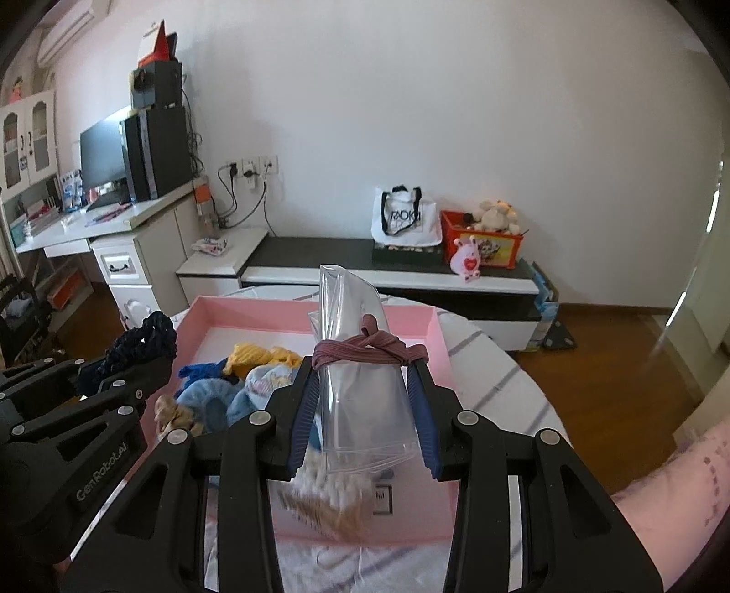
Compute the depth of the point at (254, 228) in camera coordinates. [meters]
1.332 m

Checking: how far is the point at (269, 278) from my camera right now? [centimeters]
104.4 cm

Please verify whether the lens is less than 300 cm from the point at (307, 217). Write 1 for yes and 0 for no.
1

